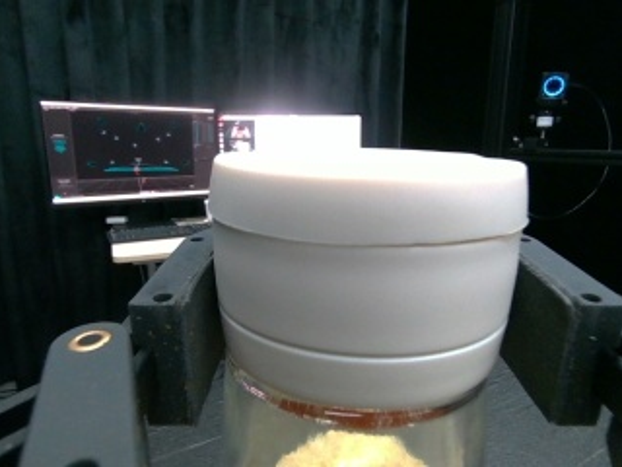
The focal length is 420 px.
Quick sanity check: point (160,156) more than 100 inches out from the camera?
No

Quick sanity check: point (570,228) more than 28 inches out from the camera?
Yes

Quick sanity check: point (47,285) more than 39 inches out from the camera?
Yes

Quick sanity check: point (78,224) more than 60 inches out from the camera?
Yes

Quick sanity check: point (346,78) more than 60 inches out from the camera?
Yes

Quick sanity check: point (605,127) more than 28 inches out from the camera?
Yes

